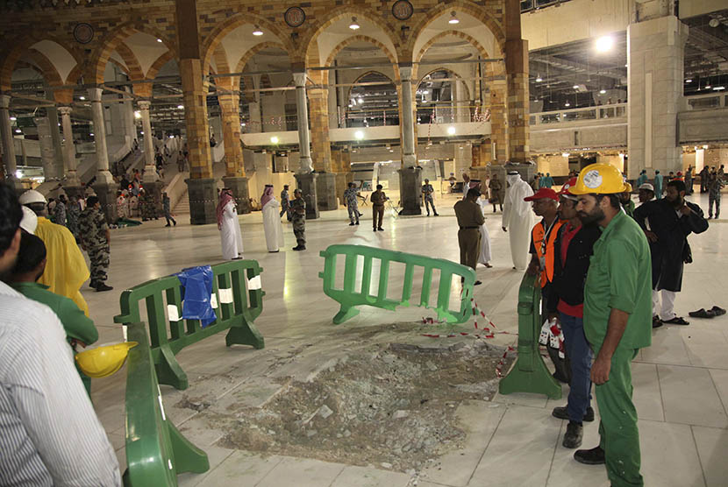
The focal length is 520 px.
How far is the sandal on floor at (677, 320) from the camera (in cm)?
510.5
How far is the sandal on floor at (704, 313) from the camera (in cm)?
529.3
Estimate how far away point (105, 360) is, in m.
1.85
